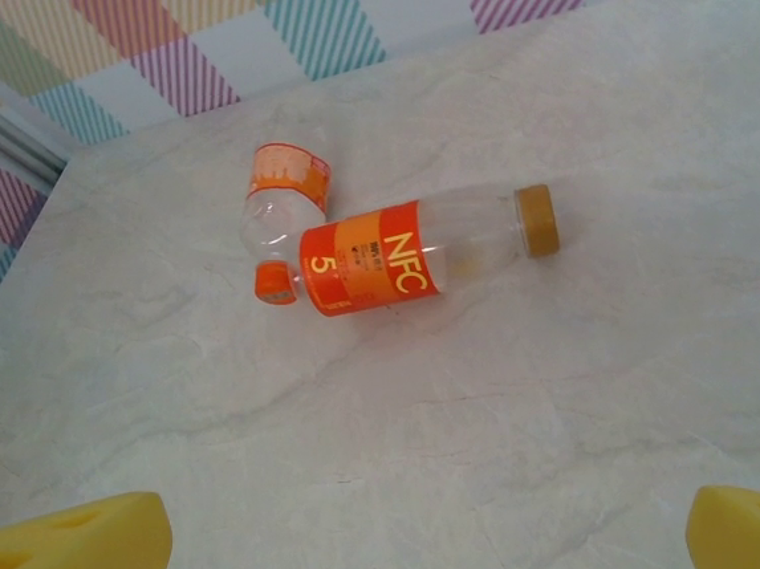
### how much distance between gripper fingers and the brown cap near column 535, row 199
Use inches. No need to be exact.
9

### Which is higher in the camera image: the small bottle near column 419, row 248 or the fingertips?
the small bottle near column 419, row 248

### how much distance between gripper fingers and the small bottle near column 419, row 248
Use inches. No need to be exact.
8

